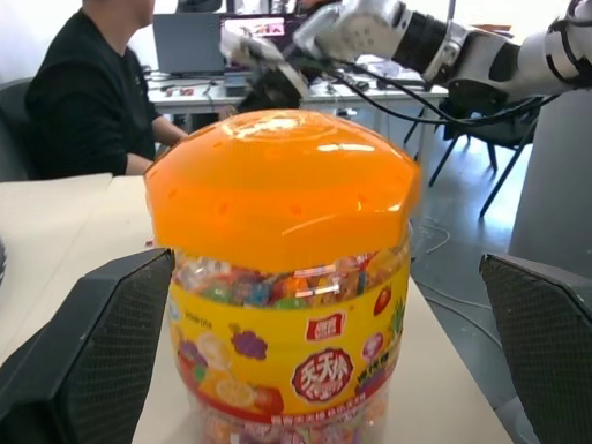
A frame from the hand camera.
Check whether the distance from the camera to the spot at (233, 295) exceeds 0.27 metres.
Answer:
No
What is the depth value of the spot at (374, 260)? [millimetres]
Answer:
Roughly 183 millimetres
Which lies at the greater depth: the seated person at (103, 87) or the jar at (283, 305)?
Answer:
The seated person
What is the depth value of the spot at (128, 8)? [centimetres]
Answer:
Roughly 102.0 centimetres
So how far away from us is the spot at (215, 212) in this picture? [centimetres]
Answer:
Roughly 18.0 centimetres
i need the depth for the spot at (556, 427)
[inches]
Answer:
Roughly 2.9 inches
